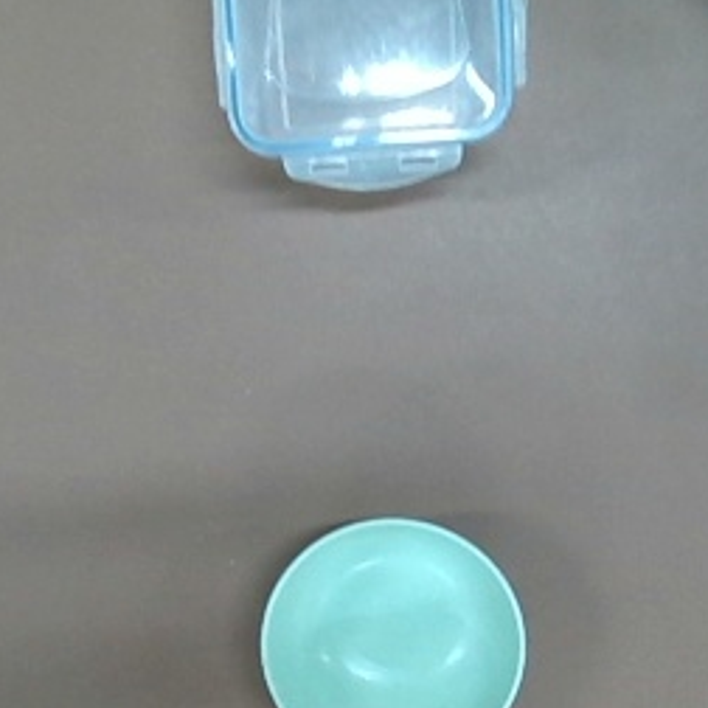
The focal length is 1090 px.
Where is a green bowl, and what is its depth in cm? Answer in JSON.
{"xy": [394, 622], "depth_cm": 59.9}
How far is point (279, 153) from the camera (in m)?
0.506
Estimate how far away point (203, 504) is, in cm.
59.9
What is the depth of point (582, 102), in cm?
55.3
